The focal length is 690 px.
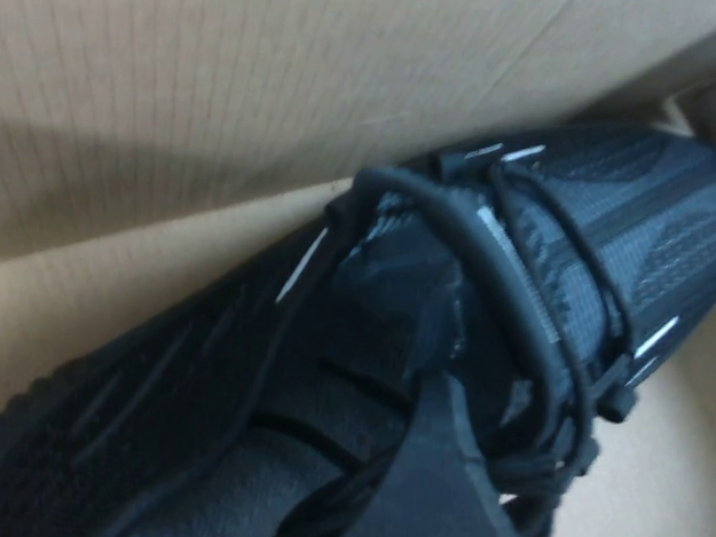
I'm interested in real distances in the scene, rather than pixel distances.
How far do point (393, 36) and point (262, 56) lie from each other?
0.033m

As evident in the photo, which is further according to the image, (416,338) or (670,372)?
(670,372)

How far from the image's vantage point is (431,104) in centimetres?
21.2

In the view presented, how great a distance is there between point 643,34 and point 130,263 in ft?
0.579

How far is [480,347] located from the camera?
15.1 cm

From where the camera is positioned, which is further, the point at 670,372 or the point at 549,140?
the point at 670,372

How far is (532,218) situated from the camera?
0.559 feet

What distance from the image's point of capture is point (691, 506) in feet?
0.824

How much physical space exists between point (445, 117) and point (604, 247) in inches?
2.81

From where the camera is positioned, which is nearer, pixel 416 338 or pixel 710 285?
pixel 416 338

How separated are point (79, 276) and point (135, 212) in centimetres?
2.8

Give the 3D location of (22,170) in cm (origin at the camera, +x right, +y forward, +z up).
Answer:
(-7.7, 16.2, 2.3)

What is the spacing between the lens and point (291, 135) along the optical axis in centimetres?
19.6

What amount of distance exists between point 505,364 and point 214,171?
0.101 metres

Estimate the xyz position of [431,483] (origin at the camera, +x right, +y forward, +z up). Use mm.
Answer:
(8, 75, -23)

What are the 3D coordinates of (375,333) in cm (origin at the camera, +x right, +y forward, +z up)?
(0.4, 15.7, -1.5)

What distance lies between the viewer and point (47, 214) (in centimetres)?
19.0

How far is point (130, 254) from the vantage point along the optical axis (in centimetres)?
22.2

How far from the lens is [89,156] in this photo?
16.7 centimetres

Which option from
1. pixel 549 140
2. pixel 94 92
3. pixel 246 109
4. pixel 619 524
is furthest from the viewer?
pixel 619 524

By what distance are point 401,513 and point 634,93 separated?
252 mm

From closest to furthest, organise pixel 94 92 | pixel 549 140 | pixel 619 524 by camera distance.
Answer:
pixel 94 92 → pixel 549 140 → pixel 619 524

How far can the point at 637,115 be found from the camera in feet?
0.982
